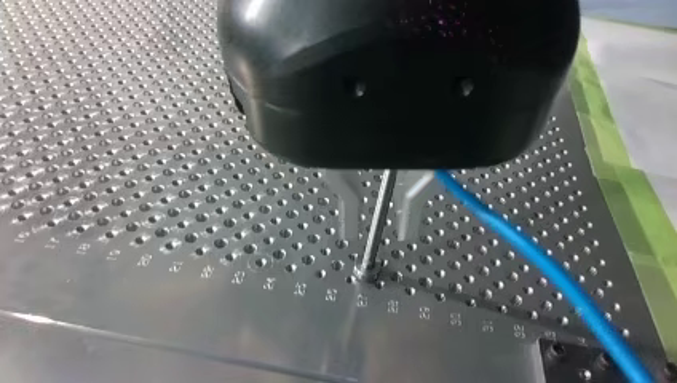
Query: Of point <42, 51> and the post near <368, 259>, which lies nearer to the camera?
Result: The post near <368, 259>
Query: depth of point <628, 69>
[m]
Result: Roughly 0.639 meters
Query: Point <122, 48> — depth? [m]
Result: Roughly 0.502 meters
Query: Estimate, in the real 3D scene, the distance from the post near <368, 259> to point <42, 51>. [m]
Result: Roughly 0.400 meters
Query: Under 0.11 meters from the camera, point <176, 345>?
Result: No
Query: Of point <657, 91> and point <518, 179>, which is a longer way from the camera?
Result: Point <657, 91>
